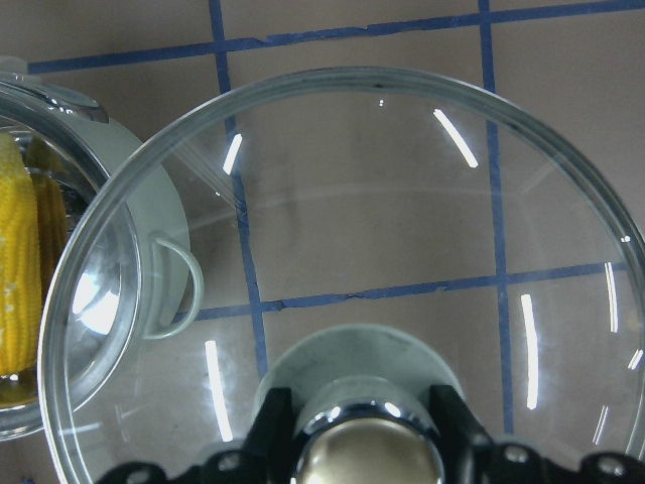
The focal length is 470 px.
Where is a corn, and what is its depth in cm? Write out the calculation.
Pixel: (21, 299)
Opposite edges: (21, 159), (21, 370)
Size in pixels = 370 - 159 = 211 px
True size ≈ 15.2 cm
Distance from the camera = focal length × true size / size in pixels = 470 × 15.2 / 211 = 33.9 cm
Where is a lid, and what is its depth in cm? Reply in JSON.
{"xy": [397, 199], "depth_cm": 43.0}
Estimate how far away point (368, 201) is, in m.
0.429
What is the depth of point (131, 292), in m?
0.322
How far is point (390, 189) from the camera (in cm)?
42.8
